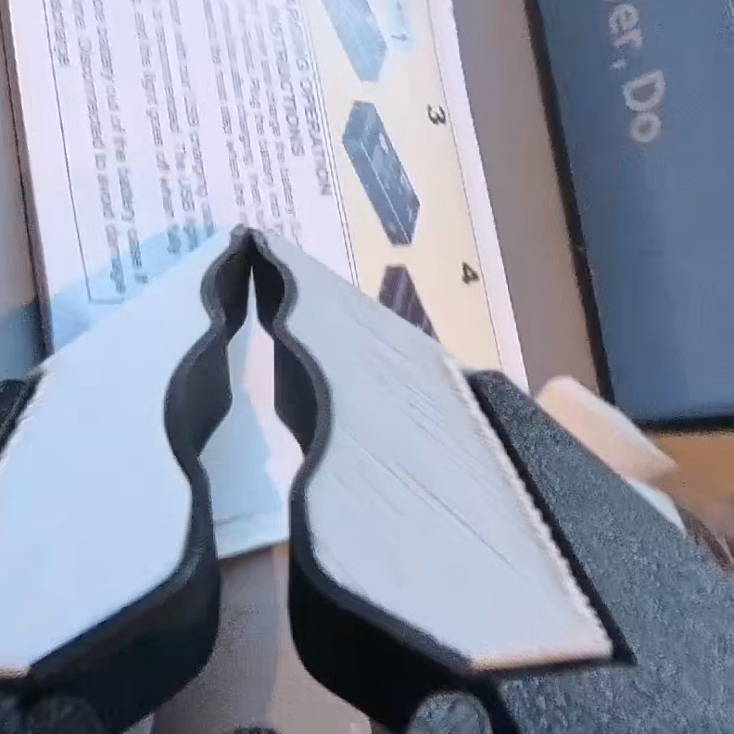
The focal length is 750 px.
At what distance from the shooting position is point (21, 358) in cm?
12.4

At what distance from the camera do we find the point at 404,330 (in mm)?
108

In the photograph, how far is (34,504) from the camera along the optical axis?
0.246 feet

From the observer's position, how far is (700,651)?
0.237 ft

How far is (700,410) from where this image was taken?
22.8 cm

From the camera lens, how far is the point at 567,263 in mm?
246

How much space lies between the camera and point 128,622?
0.066m
